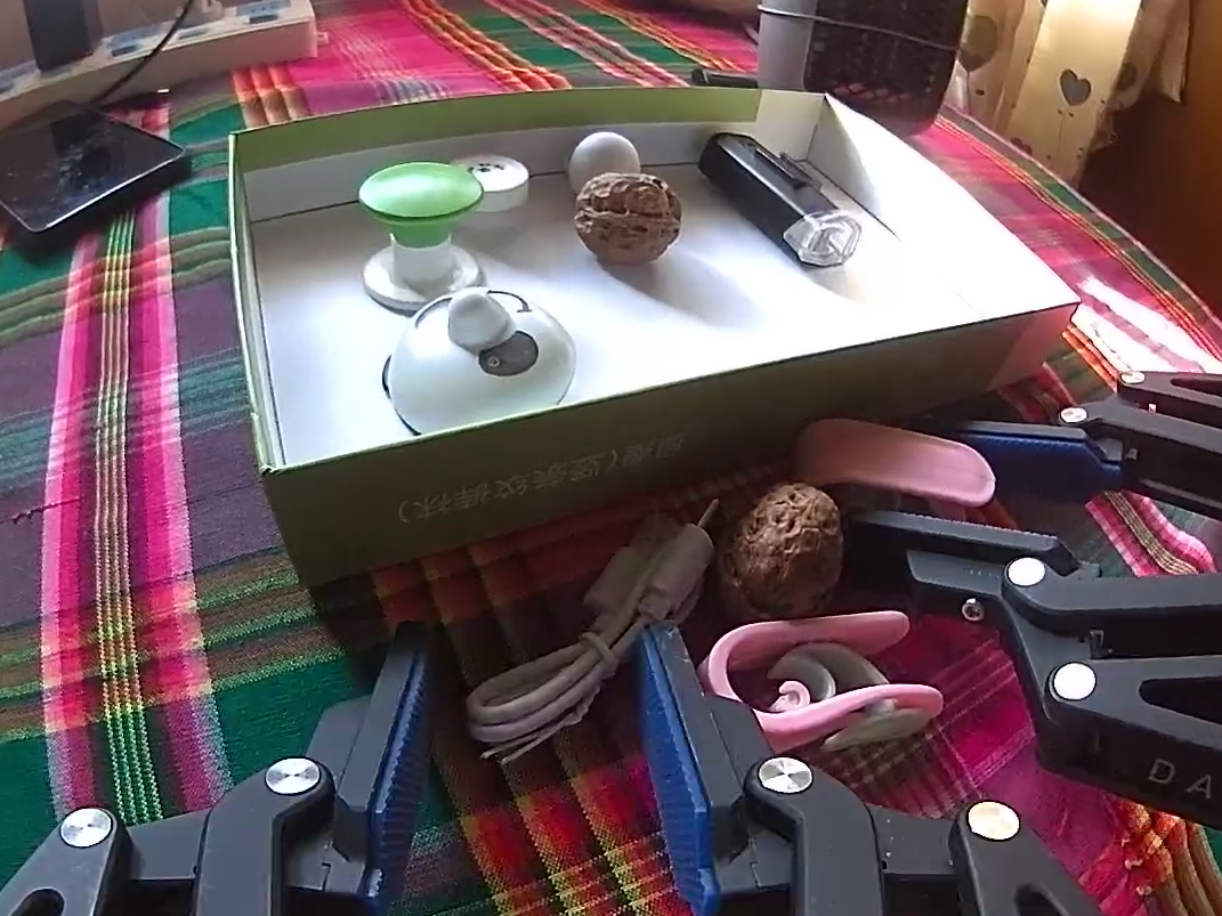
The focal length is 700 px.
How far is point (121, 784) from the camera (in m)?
0.10
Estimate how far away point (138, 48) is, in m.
0.30
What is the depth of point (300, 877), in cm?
6.5
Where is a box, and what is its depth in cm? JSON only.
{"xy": [775, 323], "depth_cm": 20.0}
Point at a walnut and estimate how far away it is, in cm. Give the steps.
Position in the image: (629, 215)
Edges: (574, 218), (680, 218)
Size in pixels = 680 - 574 = 106 px
Real size ~ 3.2 cm
Distance = focal length * real size / size in pixels = 700 * 3.2 / 106 = 21.1 cm
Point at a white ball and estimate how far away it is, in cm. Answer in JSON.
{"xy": [597, 153], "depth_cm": 21.7}
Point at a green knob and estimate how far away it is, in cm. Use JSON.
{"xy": [420, 200], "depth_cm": 17.1}
